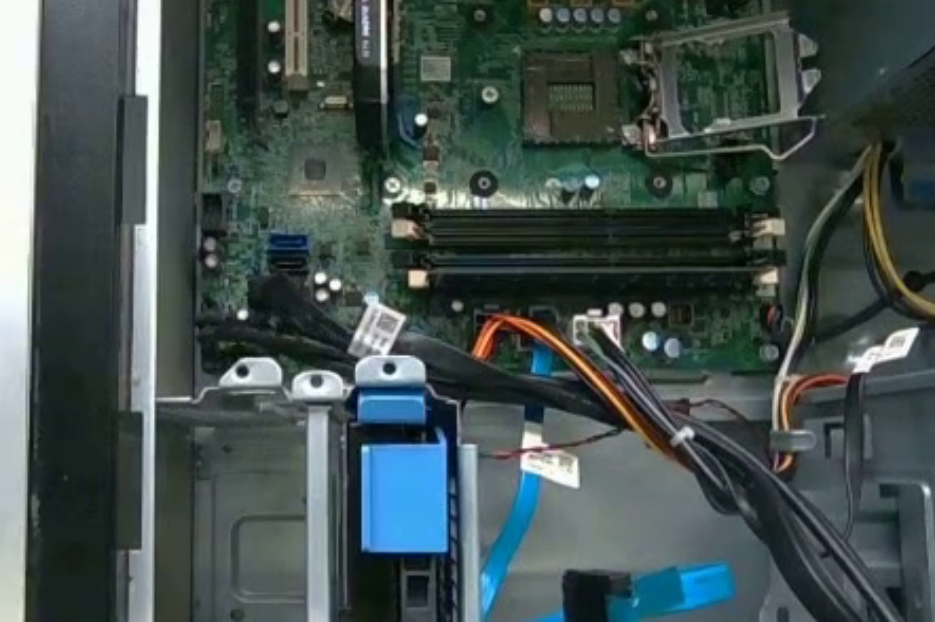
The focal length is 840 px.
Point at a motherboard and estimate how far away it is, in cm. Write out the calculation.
Location: (504, 87)
Edge pixels: (206, 108), (806, 122)
Size in pixels = √((806 - 206)² + (122 - 108)²) = 600 px
Actual size ≈ 24.6 cm
Distance from the camera = focal length × actual size / size in pixels = 840 × 24.6 / 600 = 34.4 cm
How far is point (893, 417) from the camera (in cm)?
27.8
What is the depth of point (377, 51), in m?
0.288
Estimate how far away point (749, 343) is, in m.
0.352
